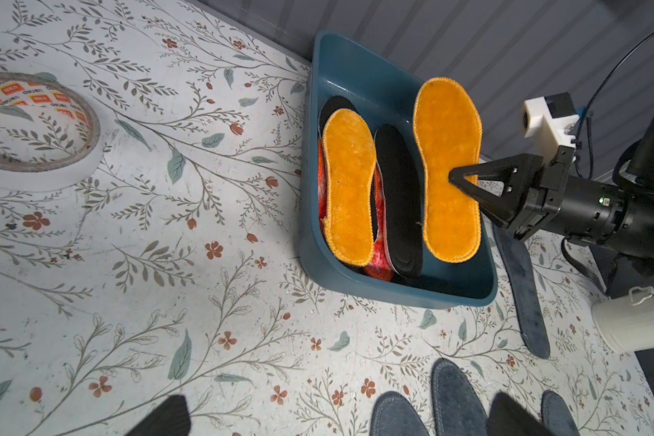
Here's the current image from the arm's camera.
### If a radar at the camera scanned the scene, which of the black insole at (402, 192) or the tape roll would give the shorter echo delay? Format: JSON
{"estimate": "the tape roll"}

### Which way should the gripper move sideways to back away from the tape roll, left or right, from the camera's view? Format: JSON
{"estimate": "right"}

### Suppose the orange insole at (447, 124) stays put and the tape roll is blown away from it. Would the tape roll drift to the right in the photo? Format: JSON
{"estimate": "no"}

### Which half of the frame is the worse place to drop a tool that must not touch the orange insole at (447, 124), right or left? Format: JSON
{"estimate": "right"}

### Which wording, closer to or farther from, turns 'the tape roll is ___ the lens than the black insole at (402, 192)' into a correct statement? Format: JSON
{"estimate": "closer to"}

